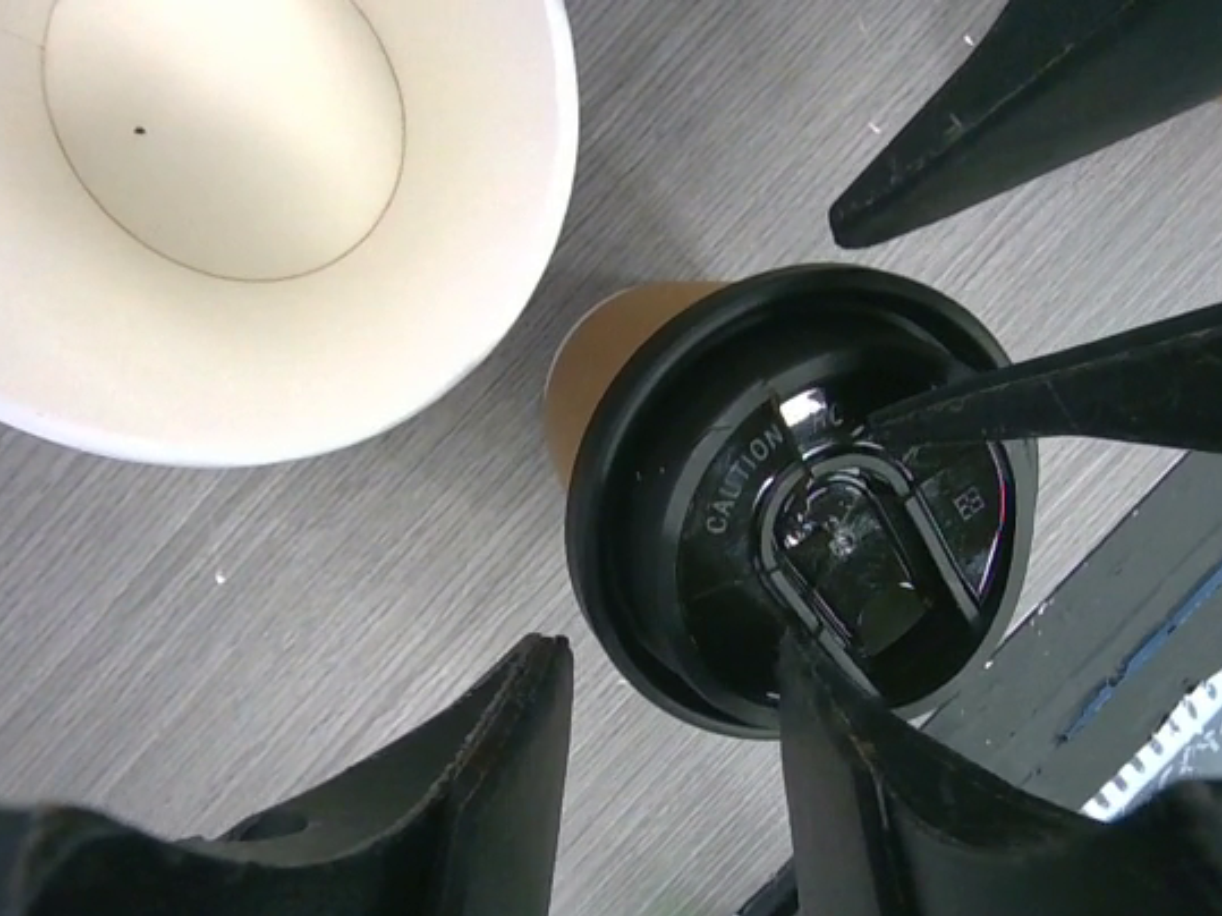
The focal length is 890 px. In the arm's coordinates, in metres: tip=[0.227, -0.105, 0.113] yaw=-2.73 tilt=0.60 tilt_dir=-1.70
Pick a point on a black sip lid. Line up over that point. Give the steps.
Black sip lid: pixel (737, 509)
Going straight down, the gripper lands at: (671, 657)
Offset right in the image ≈ 0.011 m
Offset up in the image ≈ 0.026 m
Image right, in the arm's axes = (cos(yaw), sin(yaw)) = (cos(-2.73), sin(-2.73)) = (-0.916, -0.400)
Image up, in the arm's axes = (-sin(yaw), cos(yaw)) = (0.400, -0.916)
Move = offset right × image right + offset up × image up = 0.011 × (-0.916, -0.400) + 0.026 × (0.400, -0.916) = (0.000, -0.028) m
Target = tip + move = (0.227, -0.105) + (0.000, -0.028) = (0.227, -0.133) m
Distance to move = √(0.000² + (-0.028)²) = 0.028 m
Lined up before the move (within 0.02 m)? 0.028 ≥ 0.02, so no
